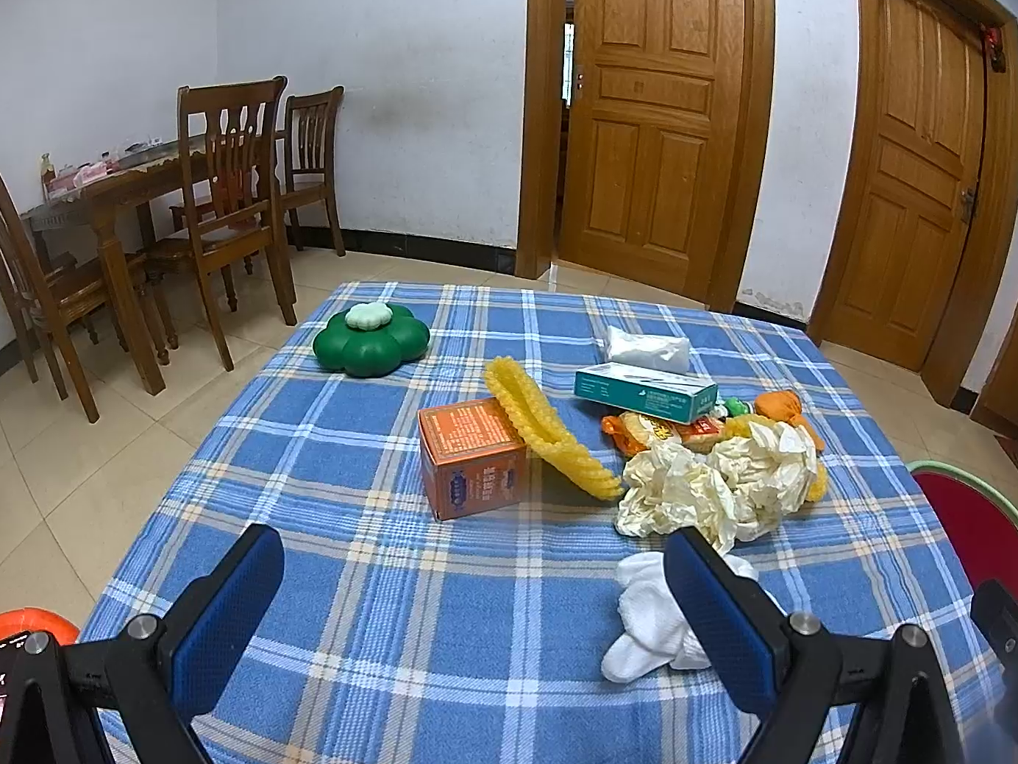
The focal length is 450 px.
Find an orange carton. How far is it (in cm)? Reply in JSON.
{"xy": [472, 450], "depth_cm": 22.1}
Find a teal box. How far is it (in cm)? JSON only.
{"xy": [676, 397], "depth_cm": 25.7}
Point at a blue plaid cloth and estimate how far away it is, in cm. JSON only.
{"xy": [418, 703], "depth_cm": 15.7}
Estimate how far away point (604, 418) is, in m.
0.312
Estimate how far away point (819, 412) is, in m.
0.317
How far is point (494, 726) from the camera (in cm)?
14.8
